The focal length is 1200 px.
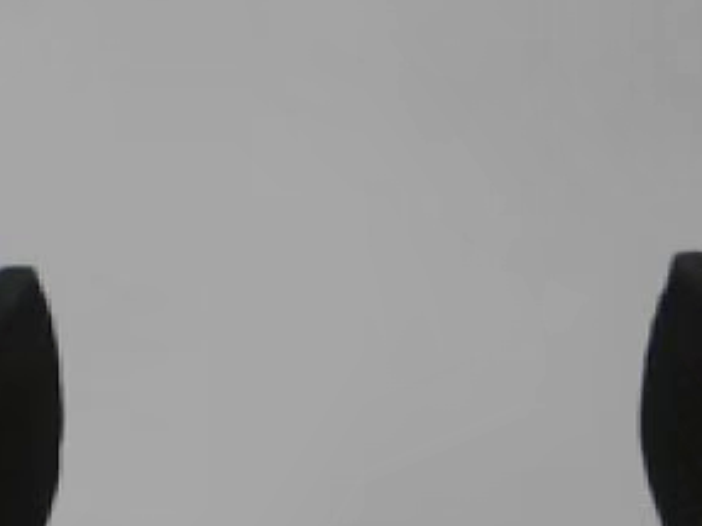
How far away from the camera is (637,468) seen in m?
0.354

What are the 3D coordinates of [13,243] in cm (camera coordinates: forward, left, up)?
(39.6, 11.0, 0.7)

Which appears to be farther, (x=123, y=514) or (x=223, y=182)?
(x=223, y=182)

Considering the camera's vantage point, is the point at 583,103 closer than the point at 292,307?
No

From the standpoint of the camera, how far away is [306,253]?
0.392 meters

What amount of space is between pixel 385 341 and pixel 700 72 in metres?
0.156

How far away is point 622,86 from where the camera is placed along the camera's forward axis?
423mm

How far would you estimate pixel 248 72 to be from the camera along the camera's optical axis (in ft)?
1.408

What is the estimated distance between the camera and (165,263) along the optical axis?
39.1 centimetres

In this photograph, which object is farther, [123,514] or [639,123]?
[639,123]

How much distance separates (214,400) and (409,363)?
0.196 feet

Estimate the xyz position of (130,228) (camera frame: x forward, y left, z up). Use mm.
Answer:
(398, 72, 11)

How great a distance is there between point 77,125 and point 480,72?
144 mm

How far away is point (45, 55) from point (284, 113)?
0.093 meters

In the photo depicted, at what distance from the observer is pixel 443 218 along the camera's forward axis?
1.302 feet

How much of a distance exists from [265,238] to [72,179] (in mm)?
70

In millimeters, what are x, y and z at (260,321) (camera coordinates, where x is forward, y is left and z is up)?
(380, 28, -18)

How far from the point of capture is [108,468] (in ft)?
1.174

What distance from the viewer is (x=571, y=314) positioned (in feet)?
1.244

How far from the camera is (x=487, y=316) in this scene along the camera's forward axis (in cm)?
37.9

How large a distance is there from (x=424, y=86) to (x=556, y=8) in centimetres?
6.3
